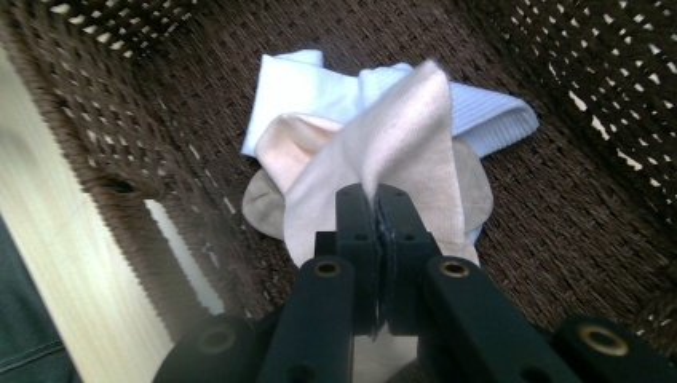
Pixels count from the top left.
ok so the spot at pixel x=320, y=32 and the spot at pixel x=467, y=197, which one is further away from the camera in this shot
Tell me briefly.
The spot at pixel x=320, y=32 is the farther one.
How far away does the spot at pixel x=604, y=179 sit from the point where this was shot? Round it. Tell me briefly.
The depth is 23 centimetres.
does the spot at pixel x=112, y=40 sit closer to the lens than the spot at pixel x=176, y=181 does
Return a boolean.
False
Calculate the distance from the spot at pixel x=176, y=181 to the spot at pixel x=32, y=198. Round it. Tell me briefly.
My estimate is 18 centimetres.
